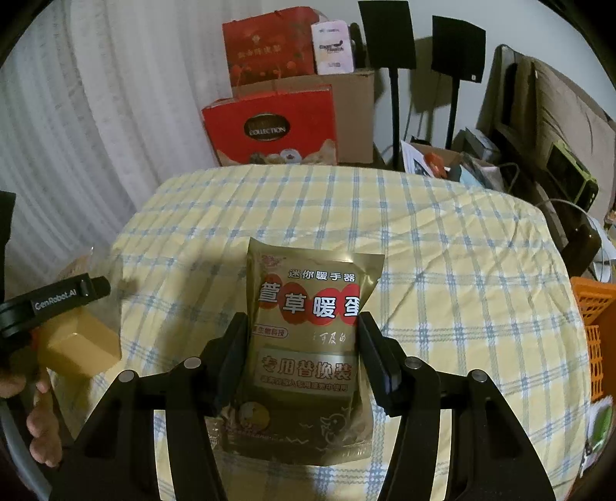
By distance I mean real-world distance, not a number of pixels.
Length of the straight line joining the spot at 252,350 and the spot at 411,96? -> About 100.9 cm.
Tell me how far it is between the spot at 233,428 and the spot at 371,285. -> About 10.3 cm.
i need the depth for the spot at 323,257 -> About 13.7 cm.
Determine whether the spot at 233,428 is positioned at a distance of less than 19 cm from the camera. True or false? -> True.
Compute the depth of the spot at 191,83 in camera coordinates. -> About 35.0 cm.
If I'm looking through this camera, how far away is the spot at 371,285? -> About 12.9 cm.
